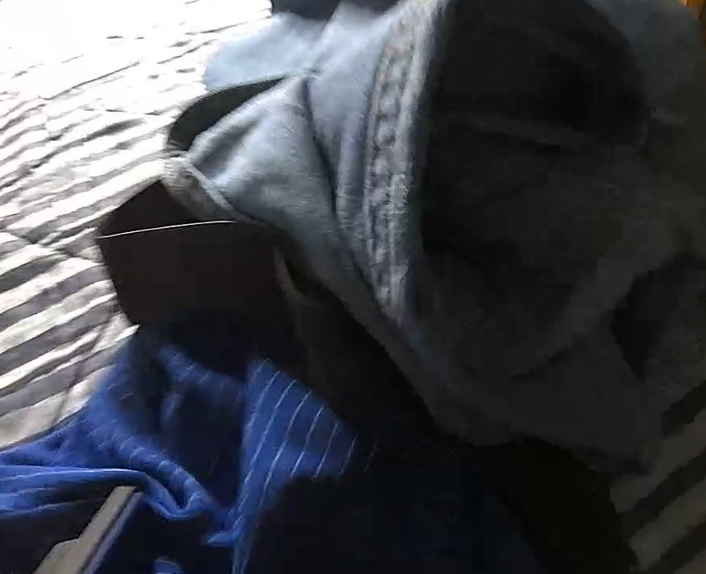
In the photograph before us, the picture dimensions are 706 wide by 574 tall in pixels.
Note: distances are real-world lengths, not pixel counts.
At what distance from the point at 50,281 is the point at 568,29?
0.199 m

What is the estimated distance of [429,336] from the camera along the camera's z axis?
0.071m

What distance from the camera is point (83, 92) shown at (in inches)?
10.31

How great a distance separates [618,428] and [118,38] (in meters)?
0.388

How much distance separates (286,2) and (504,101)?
0.730 feet

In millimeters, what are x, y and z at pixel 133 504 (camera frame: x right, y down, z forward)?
(-47, 46, 88)

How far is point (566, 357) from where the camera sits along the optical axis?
83mm

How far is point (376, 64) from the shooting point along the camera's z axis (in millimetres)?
81

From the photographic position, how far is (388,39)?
0.080m

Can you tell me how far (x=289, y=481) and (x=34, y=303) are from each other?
14.4cm

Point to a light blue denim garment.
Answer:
(465, 147)

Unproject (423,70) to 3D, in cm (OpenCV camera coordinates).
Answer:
(1.1, -3.3, 6.8)

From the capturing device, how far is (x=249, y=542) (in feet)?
0.282

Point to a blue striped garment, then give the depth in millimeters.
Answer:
(229, 447), 105 millimeters

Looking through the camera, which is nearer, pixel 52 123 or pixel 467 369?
pixel 467 369

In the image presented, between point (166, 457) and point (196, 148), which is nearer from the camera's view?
point (166, 457)

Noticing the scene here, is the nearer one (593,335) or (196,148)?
(593,335)

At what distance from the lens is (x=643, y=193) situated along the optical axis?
84 millimetres

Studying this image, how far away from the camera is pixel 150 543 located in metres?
0.089
